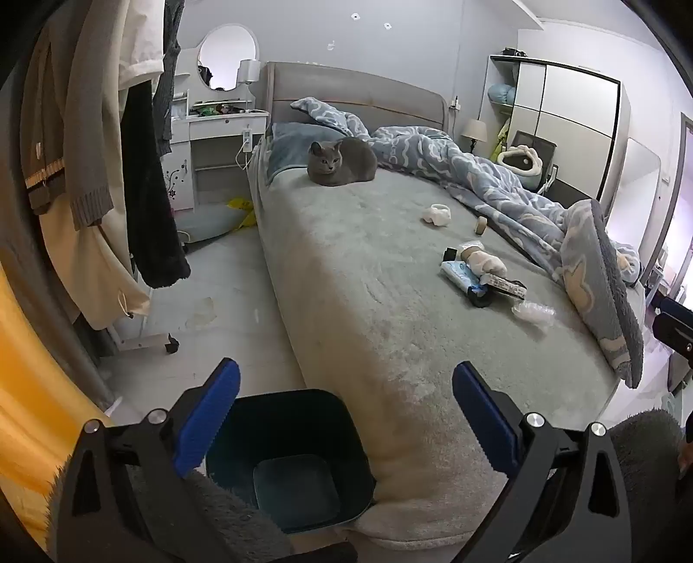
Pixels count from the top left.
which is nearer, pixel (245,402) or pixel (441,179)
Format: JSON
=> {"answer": "pixel (245,402)"}
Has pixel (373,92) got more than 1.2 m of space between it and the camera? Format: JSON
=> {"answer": true}
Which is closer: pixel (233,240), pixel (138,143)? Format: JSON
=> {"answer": "pixel (138,143)"}
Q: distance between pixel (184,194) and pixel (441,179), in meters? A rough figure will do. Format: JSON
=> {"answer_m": 1.47}
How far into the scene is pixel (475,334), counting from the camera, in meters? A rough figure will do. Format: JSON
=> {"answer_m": 0.30}
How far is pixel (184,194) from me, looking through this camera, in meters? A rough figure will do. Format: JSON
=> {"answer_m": 1.38}
